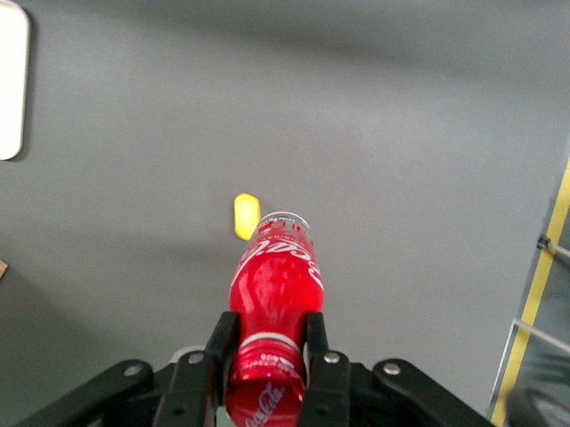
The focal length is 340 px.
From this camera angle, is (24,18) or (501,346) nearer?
(24,18)

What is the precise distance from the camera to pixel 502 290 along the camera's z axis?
64.0 cm

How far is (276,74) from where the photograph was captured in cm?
58.6

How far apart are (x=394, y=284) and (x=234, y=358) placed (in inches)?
22.30

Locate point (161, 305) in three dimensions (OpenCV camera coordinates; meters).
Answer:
(-0.244, 0.176, 0.654)

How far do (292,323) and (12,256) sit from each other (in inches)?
28.93

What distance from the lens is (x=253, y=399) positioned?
0.106 meters

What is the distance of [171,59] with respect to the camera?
584 millimetres

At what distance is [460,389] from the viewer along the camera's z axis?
26.54 inches

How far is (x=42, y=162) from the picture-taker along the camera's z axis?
0.615 metres

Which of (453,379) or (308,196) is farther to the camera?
(453,379)

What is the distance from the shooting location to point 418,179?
0.610 metres

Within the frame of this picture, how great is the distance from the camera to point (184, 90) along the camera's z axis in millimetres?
592

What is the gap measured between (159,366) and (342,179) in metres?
0.510

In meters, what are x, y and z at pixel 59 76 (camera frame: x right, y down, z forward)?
(-0.400, -0.239, 0.591)

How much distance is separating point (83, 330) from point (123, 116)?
421 mm

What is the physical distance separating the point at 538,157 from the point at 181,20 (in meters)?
0.664

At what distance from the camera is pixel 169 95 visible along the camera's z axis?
1.947ft

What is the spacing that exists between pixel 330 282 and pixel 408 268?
5.75 inches

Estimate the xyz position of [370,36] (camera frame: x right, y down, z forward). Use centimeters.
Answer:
(13.8, -29.9, 57.4)

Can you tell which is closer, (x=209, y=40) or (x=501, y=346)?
(x=209, y=40)
